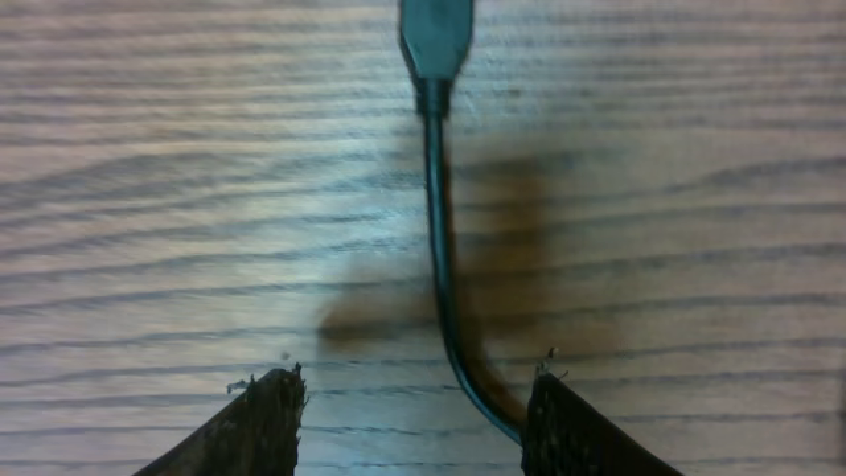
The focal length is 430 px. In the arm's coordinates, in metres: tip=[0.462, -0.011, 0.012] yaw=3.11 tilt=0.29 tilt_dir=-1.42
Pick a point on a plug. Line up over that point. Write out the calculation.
Plug: pixel (432, 73)
Where the gripper would land: (422, 360)
Gap right in the image: about 0.003 m
Gap up in the image: about 0.070 m
Image right, in the arm's axes = (cos(yaw), sin(yaw)) = (cos(3.11), sin(3.11)) = (-1.000, 0.032)
Image up, in the arm's axes = (-sin(yaw), cos(yaw)) = (-0.032, -1.000)
Move = gap right * image right + gap up * image up = 0.003 * (-1.000, 0.032) + 0.070 * (-0.032, -1.000) = (-0.005, -0.070) m
New position = tip + move = (0.462, -0.011) + (-0.005, -0.070) = (0.457, -0.081) m
Distance to move = sqrt((-0.005)^2 + (-0.070)^2) = 0.070 m
Already lined up (within 0.02 m)? 0.070 >= 0.02, so no
